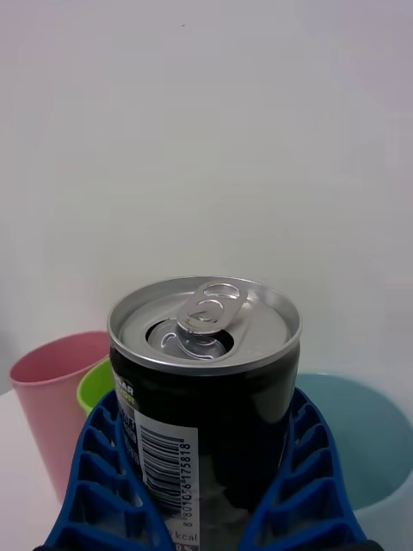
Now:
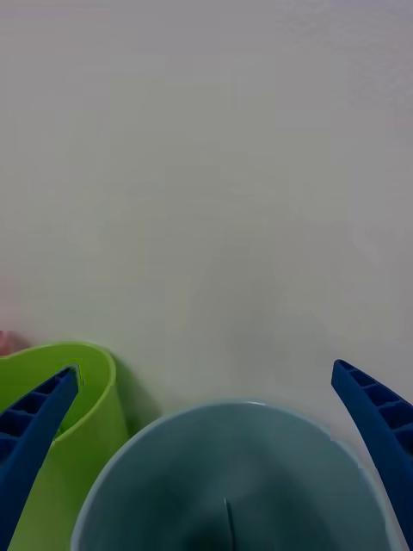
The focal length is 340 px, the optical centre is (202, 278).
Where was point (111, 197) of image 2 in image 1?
[209, 231]
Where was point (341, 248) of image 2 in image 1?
[376, 258]
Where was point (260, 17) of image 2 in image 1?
[314, 116]
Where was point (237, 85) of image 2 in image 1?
[300, 156]
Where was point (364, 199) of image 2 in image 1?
[389, 224]
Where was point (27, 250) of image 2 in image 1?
[138, 272]
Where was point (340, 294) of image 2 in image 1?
[378, 290]
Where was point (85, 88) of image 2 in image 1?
[194, 159]
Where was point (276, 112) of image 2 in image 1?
[327, 171]
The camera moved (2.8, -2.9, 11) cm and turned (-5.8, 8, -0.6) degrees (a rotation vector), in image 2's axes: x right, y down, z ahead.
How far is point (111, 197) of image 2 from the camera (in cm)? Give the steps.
Match in image 1: (209, 231)
Lens distortion: small
With the camera's turn undone = (209, 231) rotated by (5.8, -8, 0.6) degrees = (162, 195)
Disparity in x = 162 - 111 = 51 px
Pixels from centre = 162 - 202 = -40 px
Depth = (focal length × move right - pixels from centre × move ahead) / disparity = (340 × 2.8 - (-40) × 11) / 51 = (952 - (-440)) / 51 = 1392 / 51 = 27.3 cm
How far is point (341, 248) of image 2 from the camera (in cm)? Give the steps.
Match in image 1: (376, 258)
Lens distortion: small
With the camera's turn undone = (376, 258) rotated by (5.8, -8, 0.6) degrees = (322, 227)
Disparity in y = 227 - 248 = -21 px
Pixels from centre = 227 - 278 = -51 px
Depth = (focal length × move down - pixels from centre × move ahead) / disparity = (340 × (-2.9) - (-51) × 11) / (-21) = (-986 - (-561)) / (-21) = -425 / (-21) = 20.2 cm
